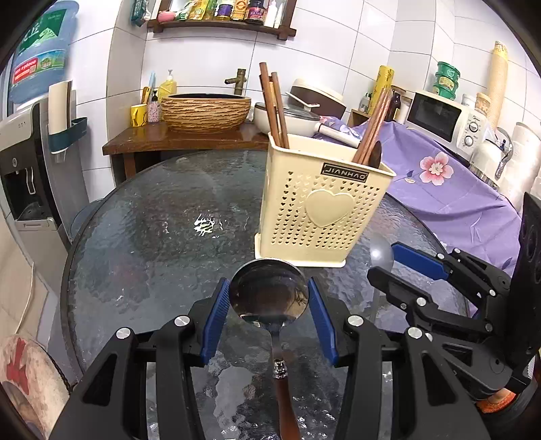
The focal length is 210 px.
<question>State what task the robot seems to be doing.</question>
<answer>The robot seems to be handling kitchen utensils next to a holder, perhaps to put them away.</answer>
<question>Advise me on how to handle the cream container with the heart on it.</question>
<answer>Steady it with a gentle, even grip and keep it upright so the utensils inside don't fall out.</answer>
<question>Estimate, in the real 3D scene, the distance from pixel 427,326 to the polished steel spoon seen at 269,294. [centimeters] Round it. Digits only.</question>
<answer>10</answer>
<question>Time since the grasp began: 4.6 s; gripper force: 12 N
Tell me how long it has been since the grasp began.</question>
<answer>4.6 s</answer>
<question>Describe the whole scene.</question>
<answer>Black robot arms with blue finger pieces reach over a dark, speckled table in a kitchen area. A cream container with a raised heart holds wooden-handled utensils, and a shiny round-headed utensil and a pale grey spoon are near the grippers. Behind them are a woven basket, a purple cloth with a flower, a microwave and white tiled walls.</answer>
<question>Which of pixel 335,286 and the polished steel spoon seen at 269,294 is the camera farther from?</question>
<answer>pixel 335,286</answer>
